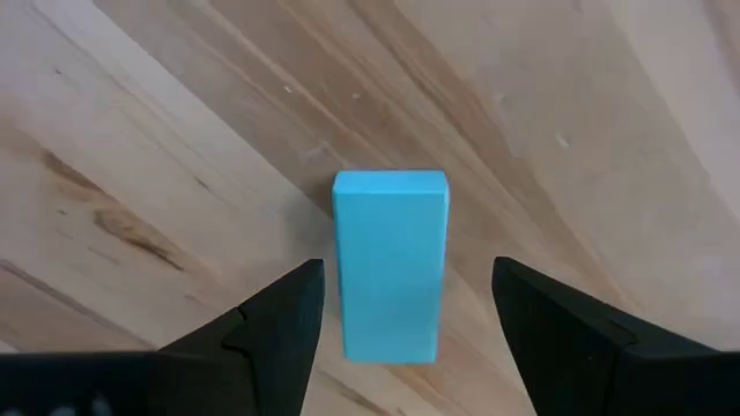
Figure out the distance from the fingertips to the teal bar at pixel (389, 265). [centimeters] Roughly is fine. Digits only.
1

